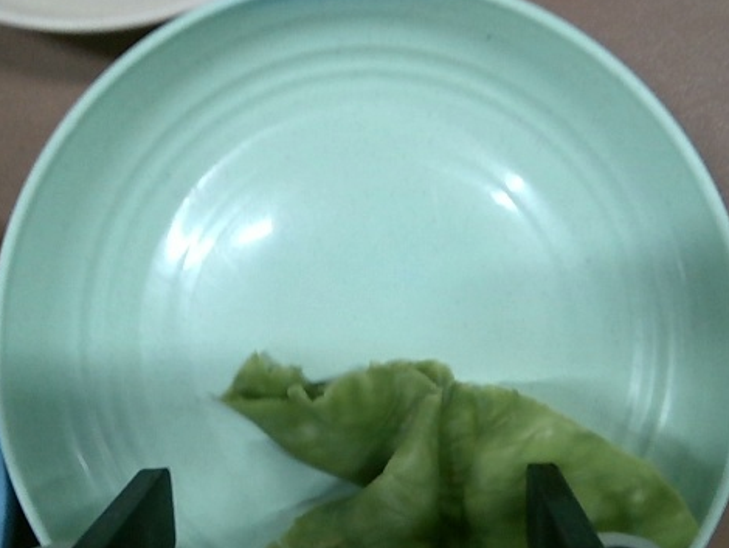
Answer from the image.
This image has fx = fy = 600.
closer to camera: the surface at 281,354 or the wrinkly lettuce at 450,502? the wrinkly lettuce at 450,502
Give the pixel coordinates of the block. block not found
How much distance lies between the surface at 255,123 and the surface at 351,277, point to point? about 0.051 m
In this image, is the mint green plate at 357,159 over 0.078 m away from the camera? yes
